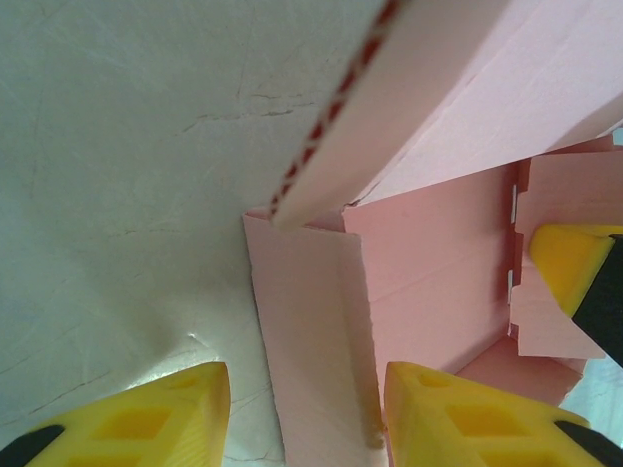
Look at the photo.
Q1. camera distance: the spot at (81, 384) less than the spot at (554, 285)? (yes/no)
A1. Yes

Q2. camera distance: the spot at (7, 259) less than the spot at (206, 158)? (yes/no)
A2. Yes

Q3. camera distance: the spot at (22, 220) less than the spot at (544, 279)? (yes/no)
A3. Yes

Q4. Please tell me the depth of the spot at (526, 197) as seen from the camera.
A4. Around 17.1cm

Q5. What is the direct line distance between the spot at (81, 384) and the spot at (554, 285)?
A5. Around 16.9cm

